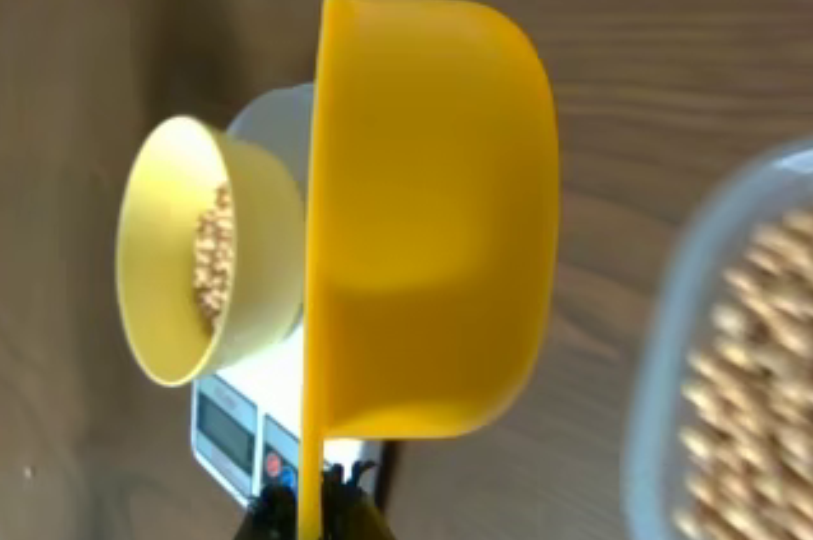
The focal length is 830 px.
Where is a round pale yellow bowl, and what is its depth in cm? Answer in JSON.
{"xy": [177, 194], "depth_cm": 41.5}
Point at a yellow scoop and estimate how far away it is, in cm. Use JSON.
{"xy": [431, 230], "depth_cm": 9.7}
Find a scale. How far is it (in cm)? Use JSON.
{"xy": [251, 396], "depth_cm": 42.3}
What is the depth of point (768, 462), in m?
0.172
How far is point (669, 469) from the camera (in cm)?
18.4
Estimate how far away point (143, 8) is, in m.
0.612
